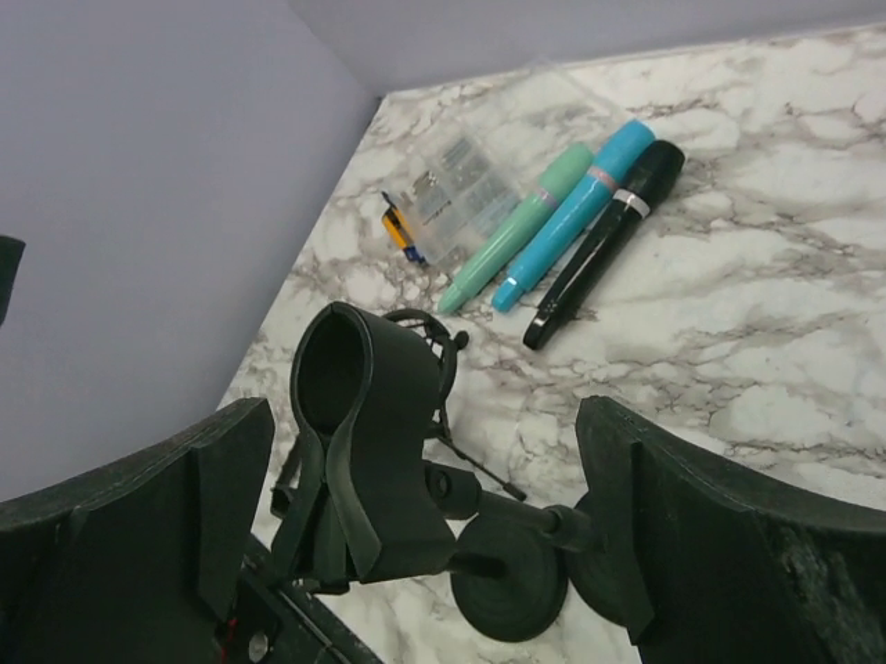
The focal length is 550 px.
Prompt: What is the remaining forward travel for the fingers to reach the short round-base stand at (x=512, y=602)?
Response: 0.037 m.

Prompt: How far is the black microphone at (x=654, y=173) laterally from where the fingertips are?
Response: 0.204 m right.

Prompt: Operator check: the short round-base stand at (x=512, y=602) left or right of TCP?
Response: Right.

Prompt: how far till the fingertips are even with the black microphone at (x=654, y=173)
Response: 0.361 m.

